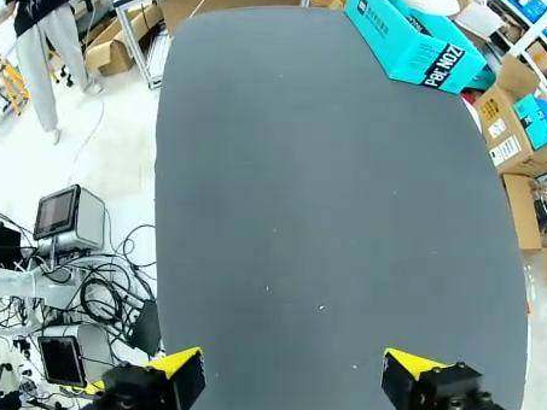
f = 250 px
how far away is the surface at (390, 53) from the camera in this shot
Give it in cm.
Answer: 43.8
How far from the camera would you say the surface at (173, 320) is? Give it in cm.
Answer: 29.0
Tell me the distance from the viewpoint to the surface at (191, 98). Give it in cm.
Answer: 41.8
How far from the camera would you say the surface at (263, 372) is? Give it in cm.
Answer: 27.0
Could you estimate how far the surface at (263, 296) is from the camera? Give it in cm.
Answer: 30.6
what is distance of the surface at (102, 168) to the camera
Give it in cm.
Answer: 114.3
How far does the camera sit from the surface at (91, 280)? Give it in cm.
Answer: 85.0
